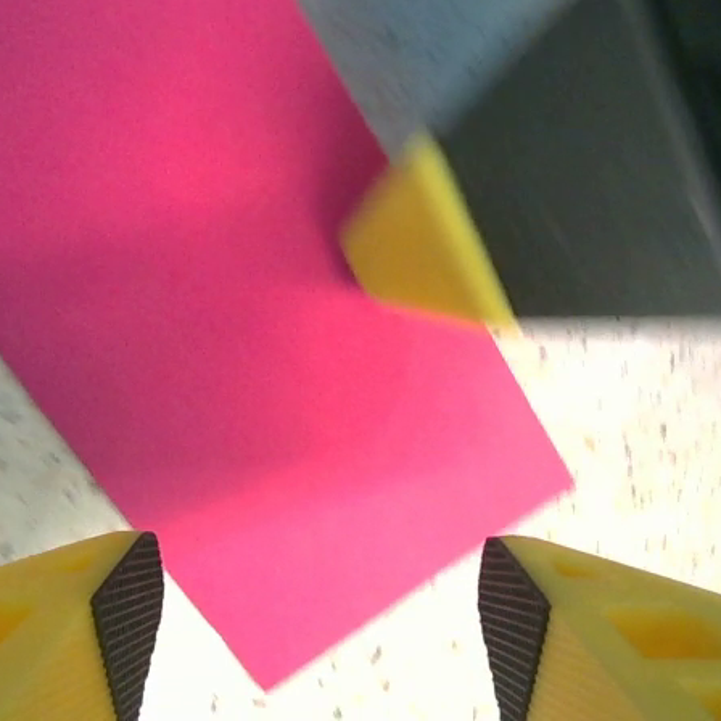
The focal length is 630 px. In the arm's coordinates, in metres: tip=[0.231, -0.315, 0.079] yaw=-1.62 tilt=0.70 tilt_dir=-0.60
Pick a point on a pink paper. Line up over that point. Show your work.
Pink paper: pixel (116, 142)
Where the gripper would land: (211, 498)
Offset right in the image ≈ -0.026 m
Offset up in the image ≈ 0.087 m
Image right, in the arm's axes = (cos(yaw), sin(yaw)) = (cos(-1.62), sin(-1.62)) = (-0.049, -0.999)
Image up, in the arm's axes = (-sin(yaw), cos(yaw)) = (0.999, -0.049)
Move = offset right × image right + offset up × image up = -0.026 × (-0.049, -0.999) + 0.087 × (0.999, -0.049) = (0.088, 0.022) m
Goal = tip + move = (0.231, -0.315) + (0.088, 0.022) = (0.319, -0.293) m
Distance to move = √(0.088² + 0.022²) = 0.091 m
Lined up before moving (within 0.02 m)? 0.091 ≥ 0.02, so no
